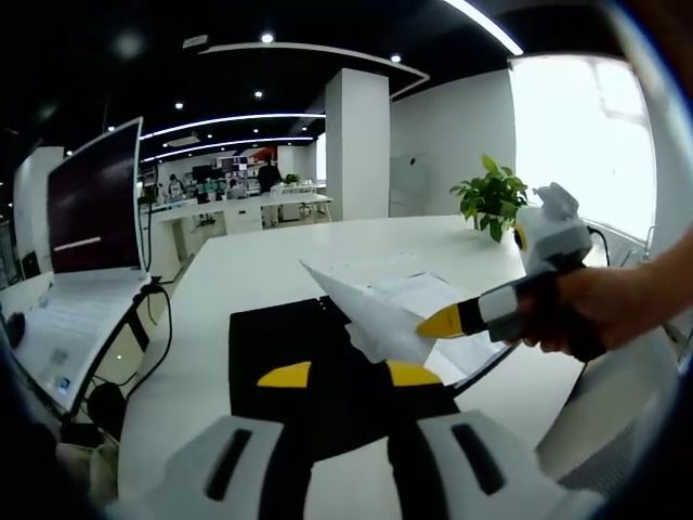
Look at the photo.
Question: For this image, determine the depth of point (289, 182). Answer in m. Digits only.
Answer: 5.5

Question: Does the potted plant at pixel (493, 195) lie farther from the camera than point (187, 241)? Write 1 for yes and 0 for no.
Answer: 0

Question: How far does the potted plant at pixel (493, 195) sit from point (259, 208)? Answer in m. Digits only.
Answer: 2.1

